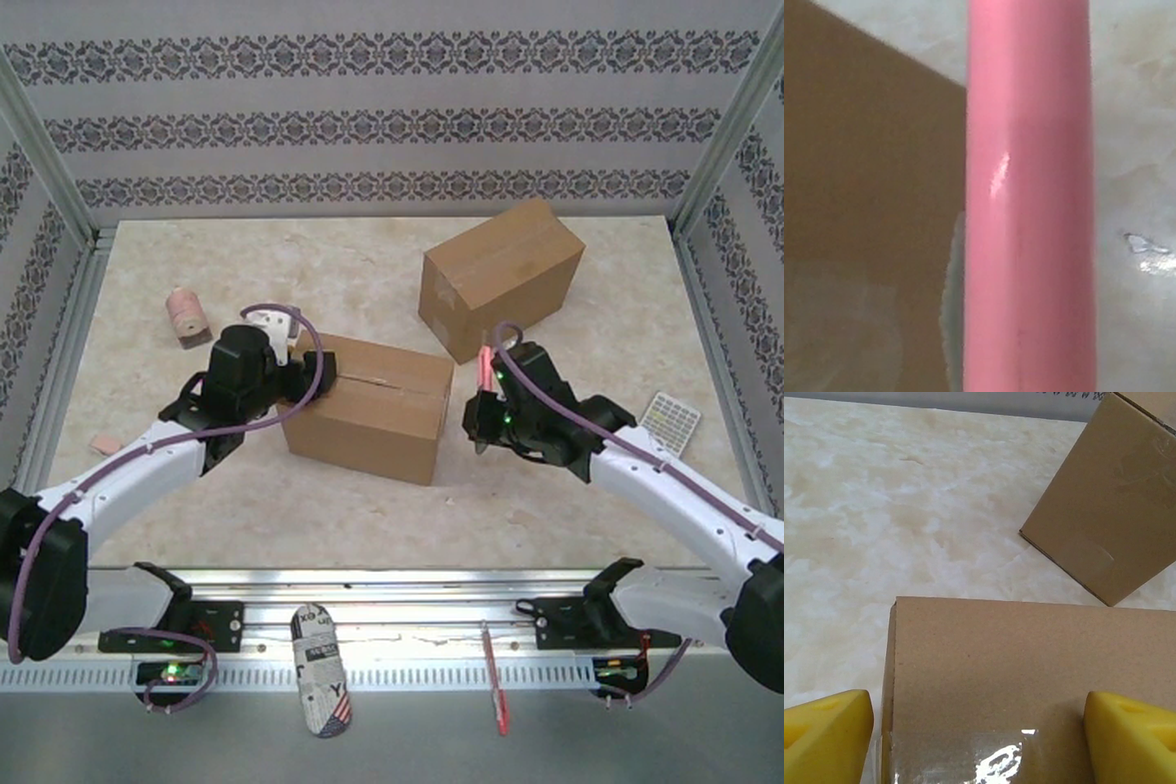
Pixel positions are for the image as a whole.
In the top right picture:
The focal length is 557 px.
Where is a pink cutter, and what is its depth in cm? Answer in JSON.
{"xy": [1028, 200], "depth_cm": 5.1}
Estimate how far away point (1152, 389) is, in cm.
20.8
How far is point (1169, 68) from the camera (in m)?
0.212
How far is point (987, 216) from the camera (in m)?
0.051
